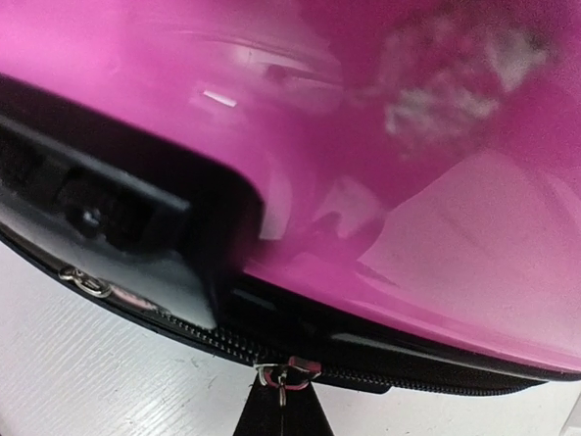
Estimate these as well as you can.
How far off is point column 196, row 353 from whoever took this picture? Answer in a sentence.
Measured from the camera, point column 196, row 353 is 0.183 meters away.
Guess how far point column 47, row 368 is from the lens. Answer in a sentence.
Relative to the camera, point column 47, row 368 sits at a depth of 0.158 meters.
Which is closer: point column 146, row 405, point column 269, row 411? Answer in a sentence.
Comparing point column 146, row 405 with point column 269, row 411, the nearer to the camera is point column 269, row 411.
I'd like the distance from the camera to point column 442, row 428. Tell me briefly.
Point column 442, row 428 sits 0.192 meters from the camera.
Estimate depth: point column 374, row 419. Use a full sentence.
The distance between the camera and point column 374, row 419 comes out to 0.188 meters.
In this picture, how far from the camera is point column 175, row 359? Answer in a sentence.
In this image, the depth of point column 175, row 359 is roughly 0.179 meters.
